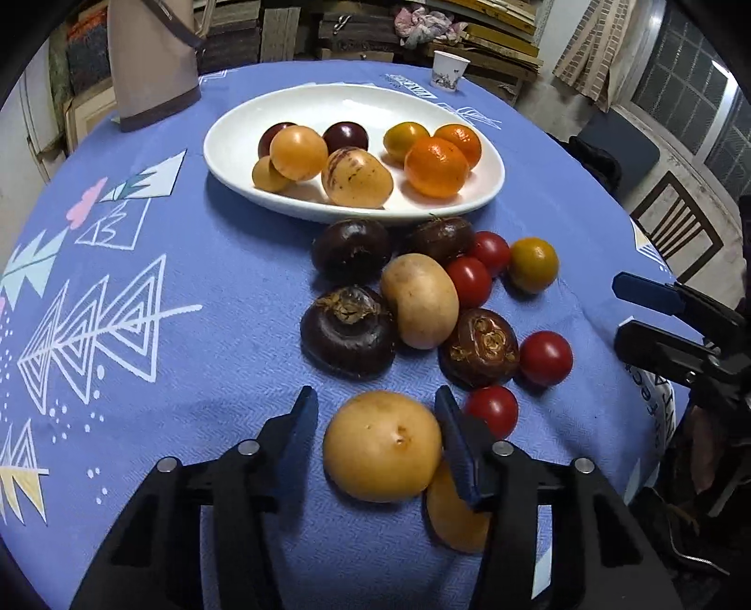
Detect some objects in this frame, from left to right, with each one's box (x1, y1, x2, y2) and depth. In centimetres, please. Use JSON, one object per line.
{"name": "white oval plate", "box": [203, 84, 505, 224], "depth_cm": 18.8}
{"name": "dark brown water chestnut", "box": [258, 122, 296, 159], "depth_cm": 16.8}
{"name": "yellow-orange tomato", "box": [270, 125, 329, 182], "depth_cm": 14.6}
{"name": "dark brown water chestnut", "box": [300, 285, 398, 379], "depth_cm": 12.3}
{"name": "dark brown water chestnut", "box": [312, 219, 392, 282], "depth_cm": 13.3}
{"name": "dark brown water chestnut", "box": [322, 122, 369, 155], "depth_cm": 17.9}
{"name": "dark brown water chestnut", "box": [404, 217, 475, 265], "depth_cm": 14.3}
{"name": "orange tangerine", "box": [404, 137, 470, 198], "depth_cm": 17.3}
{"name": "orange tangerine", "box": [434, 124, 482, 169], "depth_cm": 19.5}
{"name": "dark brown water chestnut", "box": [439, 308, 520, 389], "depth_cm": 12.9}
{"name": "red cherry tomato", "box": [446, 257, 492, 308], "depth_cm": 14.5}
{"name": "red cherry tomato", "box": [465, 386, 519, 440], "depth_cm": 11.4}
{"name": "red cherry tomato", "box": [468, 231, 511, 277], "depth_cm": 15.9}
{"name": "red cherry tomato", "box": [520, 331, 573, 387], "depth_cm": 13.0}

